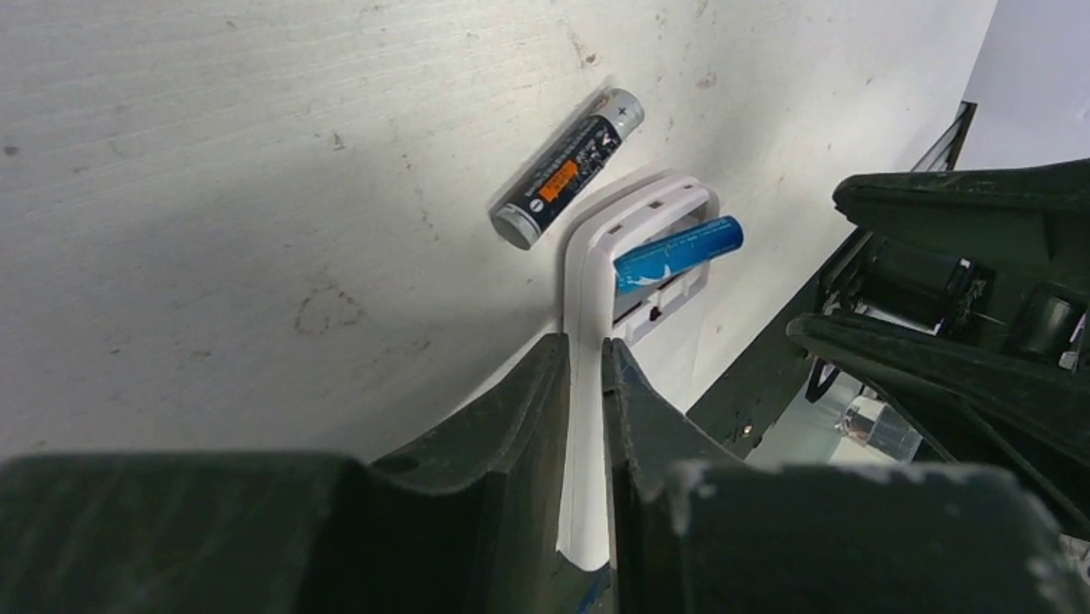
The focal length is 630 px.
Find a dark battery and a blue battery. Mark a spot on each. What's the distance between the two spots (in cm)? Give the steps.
Dark battery: at (573, 160), depth ≈ 13.0 cm
Blue battery: at (658, 260), depth ≈ 15.9 cm
Gap in the image plane ≈ 2.8 cm
Depth gap = 15.9 - 13.0 = 2.9 cm
Straight-line distance = √(gap in the image plane² + depth gap²) = √(2.8² + 2.9²) = 4.0 cm
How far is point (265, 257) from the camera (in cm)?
9.1
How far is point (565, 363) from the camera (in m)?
0.140
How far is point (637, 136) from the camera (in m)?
0.160
